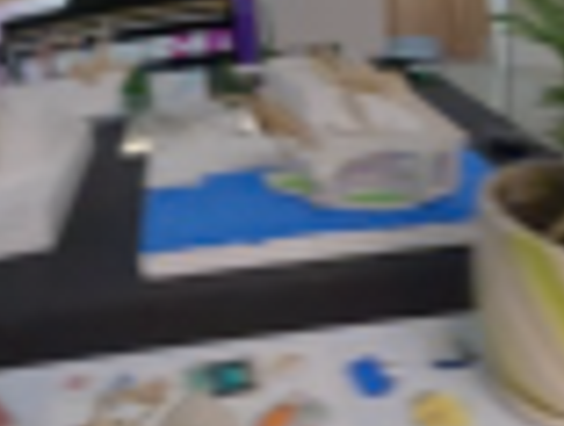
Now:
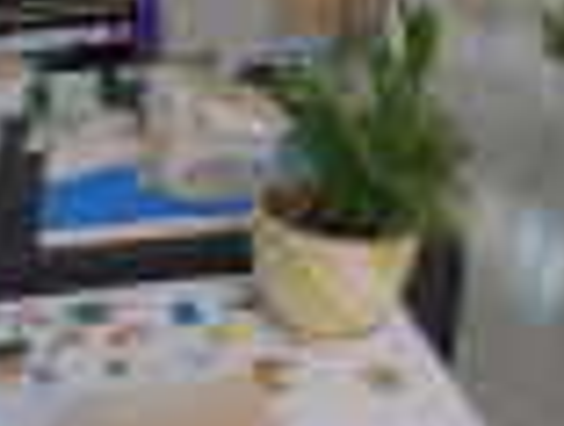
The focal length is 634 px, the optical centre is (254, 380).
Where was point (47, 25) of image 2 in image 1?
[141, 33]
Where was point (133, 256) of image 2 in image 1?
[276, 287]
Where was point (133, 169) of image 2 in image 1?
[268, 170]
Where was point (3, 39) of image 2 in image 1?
[95, 49]
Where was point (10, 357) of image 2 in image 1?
out of view
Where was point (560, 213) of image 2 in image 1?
out of view
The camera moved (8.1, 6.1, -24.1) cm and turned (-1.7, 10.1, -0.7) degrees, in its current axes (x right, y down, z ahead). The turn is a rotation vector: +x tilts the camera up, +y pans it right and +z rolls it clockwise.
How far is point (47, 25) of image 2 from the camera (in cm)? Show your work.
In image 1: (141, 33)
Lens distortion: too large to triangulate
Depth by eye ~ 318.4 cm
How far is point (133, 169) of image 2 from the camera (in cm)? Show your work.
In image 1: (268, 170)
Lens distortion: too large to triangulate
Depth by eye ~ 102.1 cm
